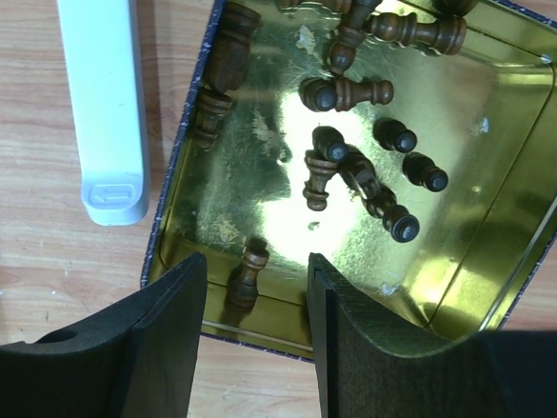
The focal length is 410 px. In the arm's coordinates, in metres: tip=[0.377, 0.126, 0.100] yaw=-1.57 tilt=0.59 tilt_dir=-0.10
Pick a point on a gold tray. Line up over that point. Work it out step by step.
Gold tray: pixel (515, 108)
Spot straight below the gripper: (253, 207)
Offset right in the image ≈ 0.137 m
Offset up in the image ≈ 0.052 m
Image right, in the arm's axes = (cos(yaw), sin(yaw)) = (cos(-1.57), sin(-1.57)) = (0.001, -1.000)
Image up, in the arm's axes = (-sin(yaw), cos(yaw)) = (1.000, 0.001)
Move = offset right * image right + offset up * image up = 0.137 * (0.001, -1.000) + 0.052 * (1.000, 0.001) = (0.052, -0.137) m
New position = tip + move = (0.377, 0.126) + (0.052, -0.137) = (0.429, -0.011) m
Length of the move = sqrt(0.052^2 + (-0.137)^2) = 0.147 m
Lined up to begin with (within 0.02 m)? 0.147 >= 0.02, so no
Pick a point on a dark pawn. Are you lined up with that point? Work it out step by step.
Dark pawn: pixel (426, 175)
Spot straight below the gripper: (253, 207)
Offset right in the image ≈ 0.083 m
Offset up in the image ≈ 0.021 m
Image right, in the arm's axes = (cos(yaw), sin(yaw)) = (cos(-1.57), sin(-1.57)) = (0.001, -1.000)
Image up, in the arm's axes = (-sin(yaw), cos(yaw)) = (1.000, 0.001)
Move = offset right * image right + offset up * image up = 0.083 * (0.001, -1.000) + 0.021 * (1.000, 0.001) = (0.021, -0.083) m
New position = tip + move = (0.377, 0.126) + (0.021, -0.083) = (0.398, 0.043) m
Length of the move = sqrt(0.021^2 + (-0.083)^2) = 0.086 m
Lined up (within 0.02 m)? 0.086 >= 0.02, so no
